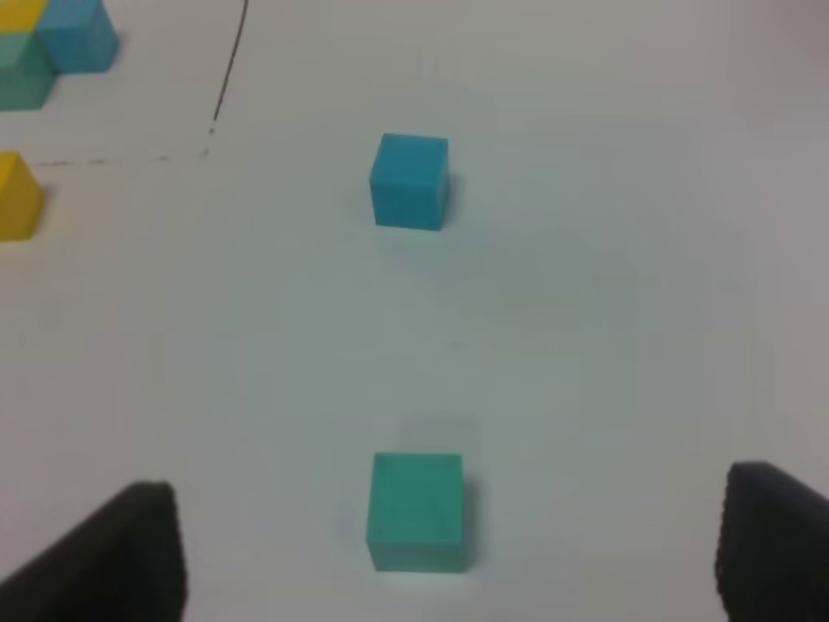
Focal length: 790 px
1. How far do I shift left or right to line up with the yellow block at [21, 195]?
Left 21.4 centimeters.
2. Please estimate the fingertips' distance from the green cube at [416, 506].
Around 20.0 centimeters.
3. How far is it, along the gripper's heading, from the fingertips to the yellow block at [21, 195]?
Around 34.5 centimeters.
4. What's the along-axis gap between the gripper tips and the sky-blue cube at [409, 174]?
Around 32.5 centimeters.
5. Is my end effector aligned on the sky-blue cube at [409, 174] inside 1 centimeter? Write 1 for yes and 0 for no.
0
